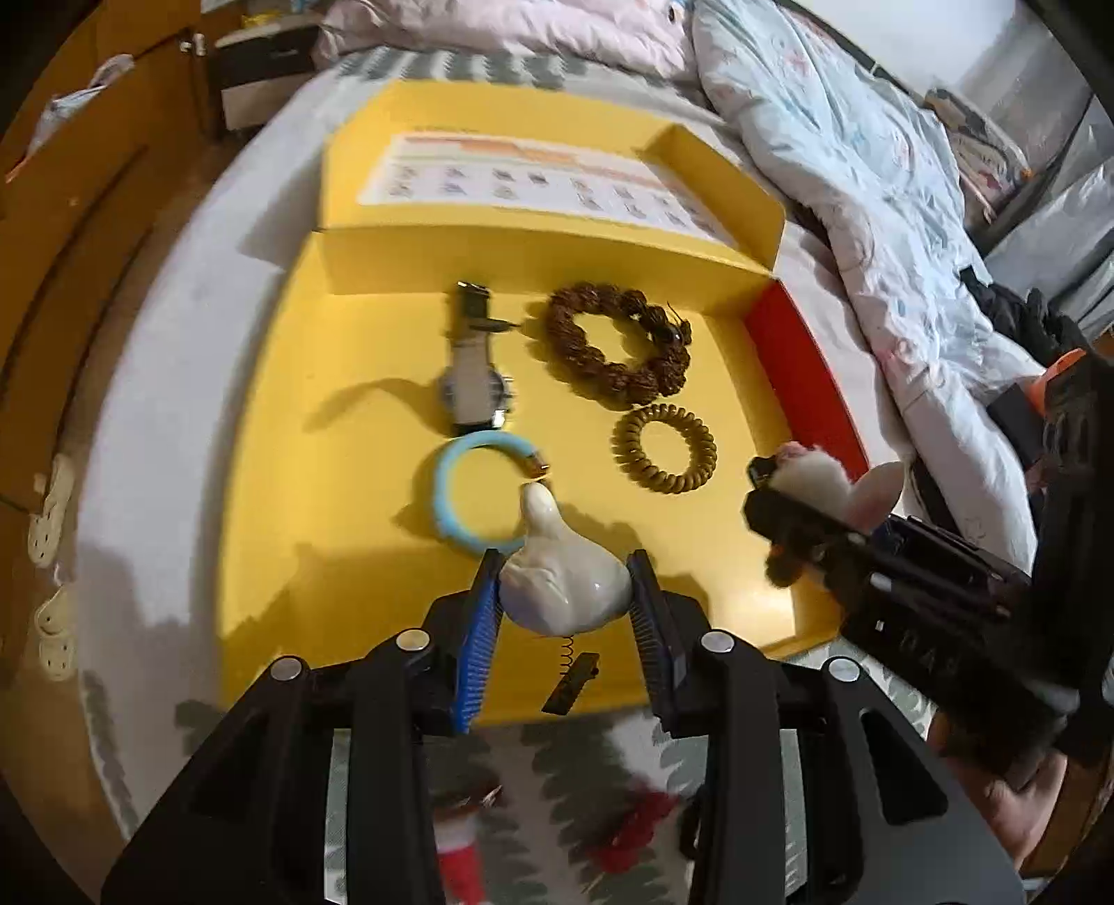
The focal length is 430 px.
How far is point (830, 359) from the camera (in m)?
0.34
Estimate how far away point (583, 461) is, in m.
0.23
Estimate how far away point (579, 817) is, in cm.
16.2
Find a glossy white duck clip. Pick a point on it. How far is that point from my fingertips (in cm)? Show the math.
Where the fingertips would meet: pixel (558, 566), depth ≈ 13.1 cm
Glossy white duck clip: pixel (557, 578), depth ≈ 10.0 cm
Forward = object depth - fingertip depth = 10.0 - 13.1 = -3.1 cm
Right of the fingertips ≈ 0.0 cm
Down from the fingertips ≈ -0.5 cm
Total distance = sqrt(forward^2 + right^2 + down^2) = sqrt((-3.1)^2 + 0.0^2 + (-0.5)^2) = 3.1 cm
